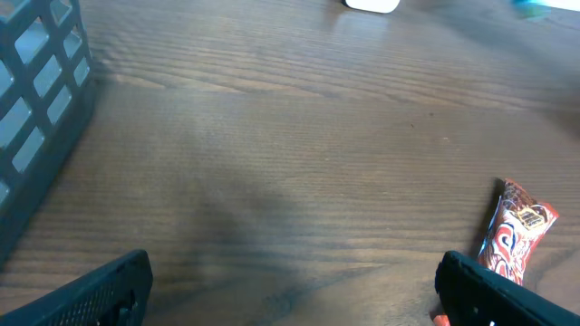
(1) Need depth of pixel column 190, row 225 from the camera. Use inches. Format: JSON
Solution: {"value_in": 8.2}
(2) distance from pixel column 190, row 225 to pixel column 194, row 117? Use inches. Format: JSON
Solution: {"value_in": 4.1}
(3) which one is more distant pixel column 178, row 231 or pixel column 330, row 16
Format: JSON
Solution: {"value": "pixel column 330, row 16"}
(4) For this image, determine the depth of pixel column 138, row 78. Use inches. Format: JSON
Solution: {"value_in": 11.0}
